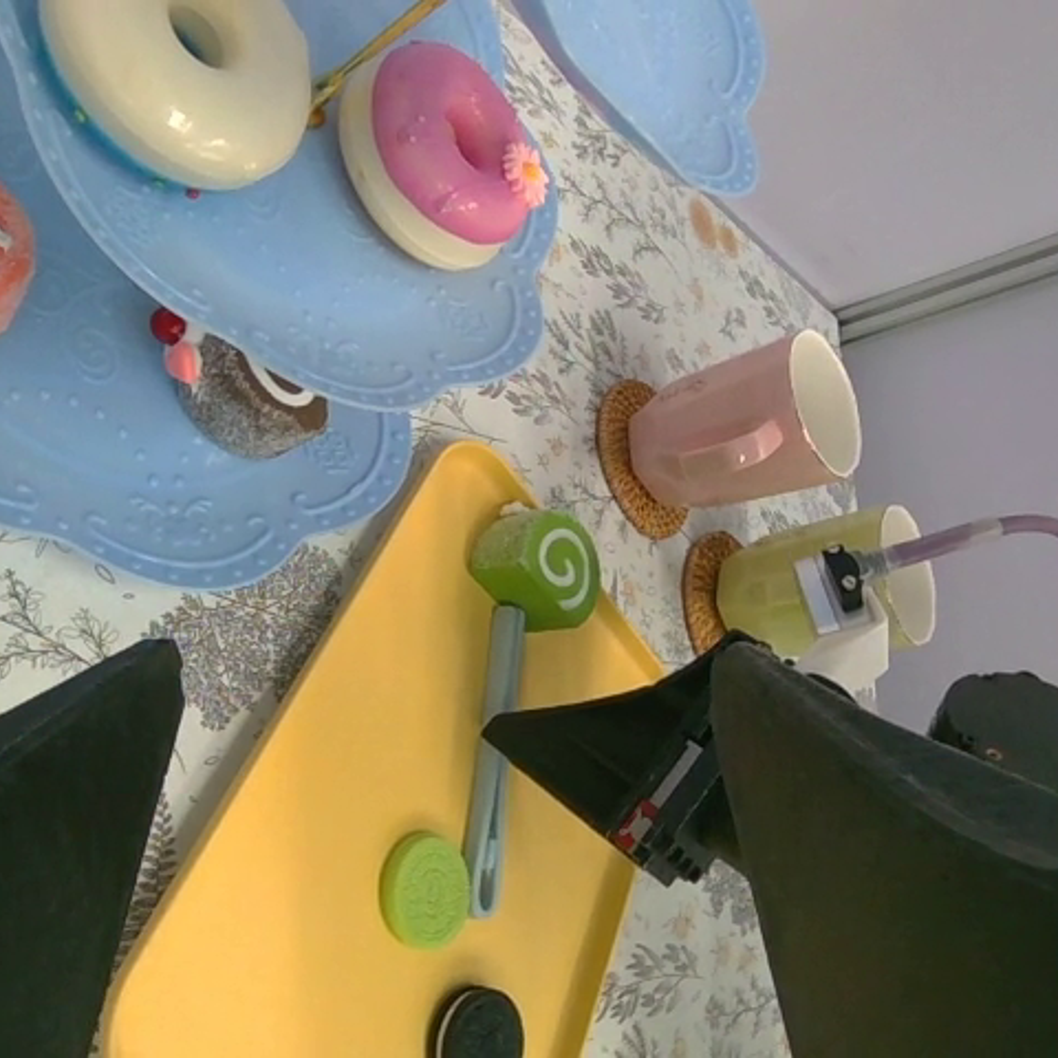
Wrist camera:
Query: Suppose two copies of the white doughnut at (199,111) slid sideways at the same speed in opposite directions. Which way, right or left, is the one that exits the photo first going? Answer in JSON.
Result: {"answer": "left"}
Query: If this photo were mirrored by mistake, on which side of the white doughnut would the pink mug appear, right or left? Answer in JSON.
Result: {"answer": "left"}
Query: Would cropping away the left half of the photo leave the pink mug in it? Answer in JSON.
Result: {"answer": "yes"}
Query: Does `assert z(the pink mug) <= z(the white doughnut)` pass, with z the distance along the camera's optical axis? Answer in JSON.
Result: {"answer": "no"}
